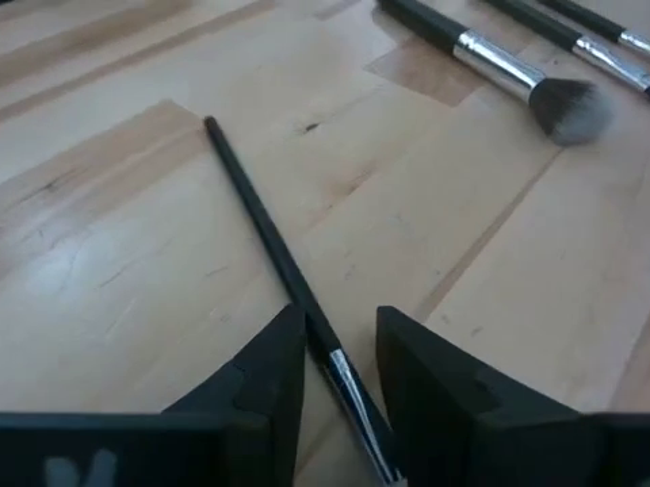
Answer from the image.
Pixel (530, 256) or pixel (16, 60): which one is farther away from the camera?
pixel (16, 60)

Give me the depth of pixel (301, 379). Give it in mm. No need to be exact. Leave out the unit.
87

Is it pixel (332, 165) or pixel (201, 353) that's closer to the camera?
pixel (201, 353)

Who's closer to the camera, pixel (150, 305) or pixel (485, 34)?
pixel (150, 305)

